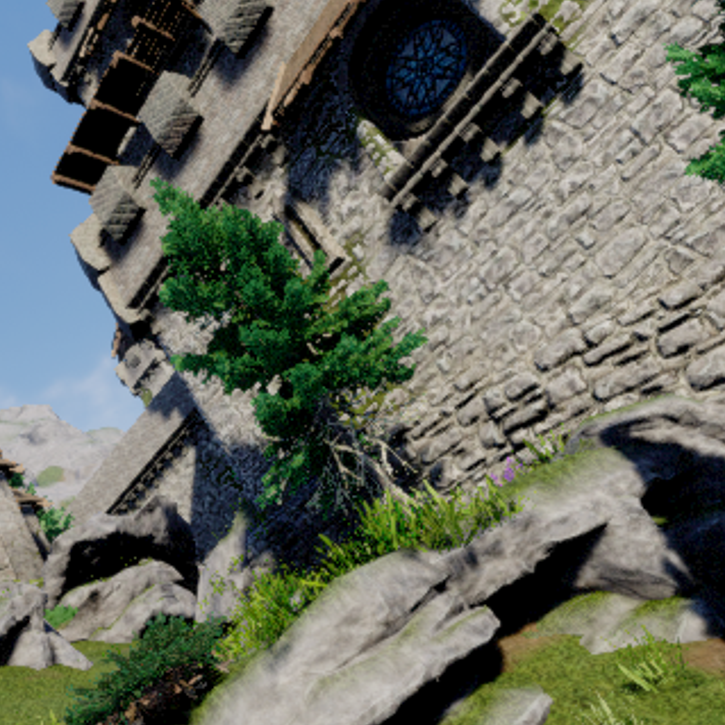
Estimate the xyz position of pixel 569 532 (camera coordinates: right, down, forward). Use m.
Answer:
(2.29, 2.00, 8.65)

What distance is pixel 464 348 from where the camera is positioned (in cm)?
1656

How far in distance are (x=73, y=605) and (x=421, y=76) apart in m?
18.4

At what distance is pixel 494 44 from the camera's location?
17407mm

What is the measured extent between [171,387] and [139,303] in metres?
17.9

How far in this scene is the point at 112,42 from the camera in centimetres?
3232

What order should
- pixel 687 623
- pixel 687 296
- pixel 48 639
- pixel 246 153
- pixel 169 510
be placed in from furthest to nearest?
pixel 169 510
pixel 246 153
pixel 48 639
pixel 687 296
pixel 687 623

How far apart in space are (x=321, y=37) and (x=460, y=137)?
4.04m

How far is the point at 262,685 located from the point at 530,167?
12489 mm

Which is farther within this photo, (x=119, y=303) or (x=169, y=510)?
(x=169, y=510)

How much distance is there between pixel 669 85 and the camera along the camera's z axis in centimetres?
1522

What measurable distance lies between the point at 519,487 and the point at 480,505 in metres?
0.86

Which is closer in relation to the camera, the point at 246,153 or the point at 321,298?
the point at 321,298

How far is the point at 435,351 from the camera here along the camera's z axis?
16906mm

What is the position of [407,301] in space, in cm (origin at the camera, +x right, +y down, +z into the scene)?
(88, -122, 1740)

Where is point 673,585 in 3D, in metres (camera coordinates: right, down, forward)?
(3.33, 2.50, 8.42)

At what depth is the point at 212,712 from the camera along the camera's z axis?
21.8ft

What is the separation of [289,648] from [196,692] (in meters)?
1.33

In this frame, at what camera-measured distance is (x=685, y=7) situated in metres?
15.3

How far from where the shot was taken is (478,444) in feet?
51.0

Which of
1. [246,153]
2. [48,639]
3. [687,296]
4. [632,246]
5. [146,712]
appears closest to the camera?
[146,712]

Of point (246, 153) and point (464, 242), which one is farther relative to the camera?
point (246, 153)

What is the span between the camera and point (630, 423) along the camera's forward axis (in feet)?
34.3
